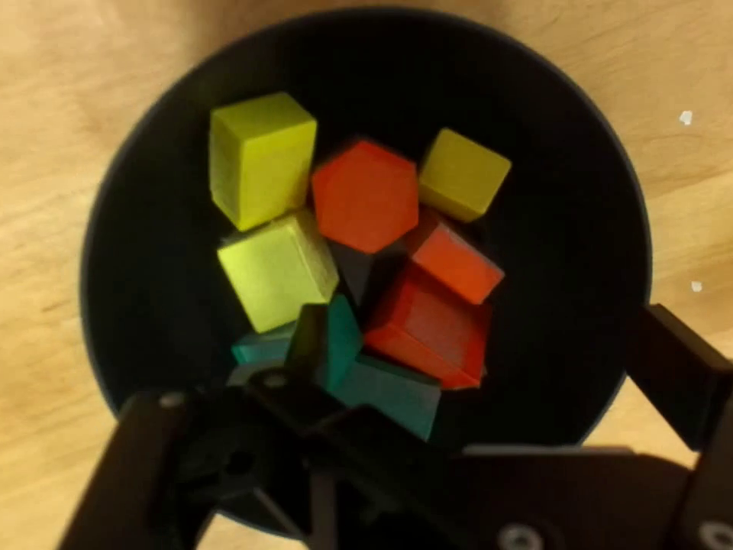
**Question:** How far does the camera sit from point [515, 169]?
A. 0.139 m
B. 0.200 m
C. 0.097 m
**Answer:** B. 0.200 m

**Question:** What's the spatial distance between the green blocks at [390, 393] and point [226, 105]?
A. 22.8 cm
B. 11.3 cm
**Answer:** B. 11.3 cm

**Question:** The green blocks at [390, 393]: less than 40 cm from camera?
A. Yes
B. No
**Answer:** A. Yes

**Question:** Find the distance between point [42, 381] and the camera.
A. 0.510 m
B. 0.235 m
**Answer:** B. 0.235 m

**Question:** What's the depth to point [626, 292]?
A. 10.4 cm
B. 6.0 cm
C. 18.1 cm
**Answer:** C. 18.1 cm

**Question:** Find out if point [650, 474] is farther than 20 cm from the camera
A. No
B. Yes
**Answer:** A. No

